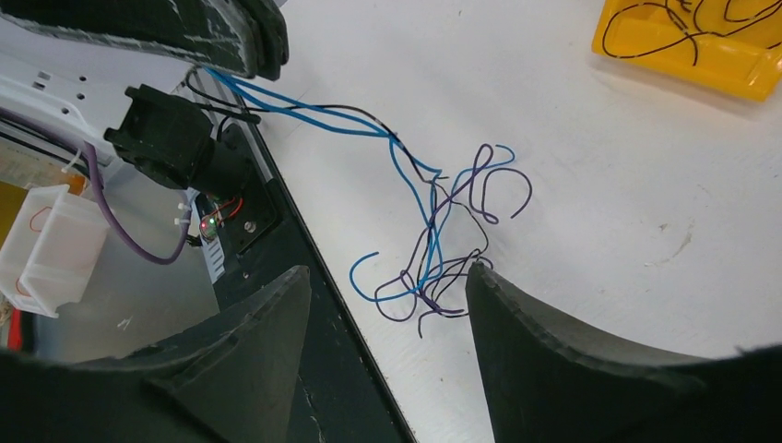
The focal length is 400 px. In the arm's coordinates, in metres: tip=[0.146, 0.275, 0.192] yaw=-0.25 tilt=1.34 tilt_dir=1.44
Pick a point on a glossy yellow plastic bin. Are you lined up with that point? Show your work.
Glossy yellow plastic bin: at (704, 41)
Spot straight below the gripper: (504, 339)
Gap right in the image ≈ 0.164 m
Gap up in the image ≈ 0.173 m
Image right, in the arm's axes = (cos(yaw), sin(yaw)) = (cos(-0.25), sin(-0.25)) = (0.969, -0.247)
Image up, in the arm's axes = (-sin(yaw), cos(yaw)) = (0.247, 0.969)
Move = gap right × image right + gap up × image up = 0.164 × (0.969, -0.247) + 0.173 × (0.247, 0.969) = (0.202, 0.127) m
New position = tip + move = (0.146, 0.275) + (0.202, 0.127) = (0.348, 0.402) m
Length of the move = √(0.202² + 0.127²) = 0.239 m
Lined up (within 0.02 m)? 0.239 ≥ 0.02, so no
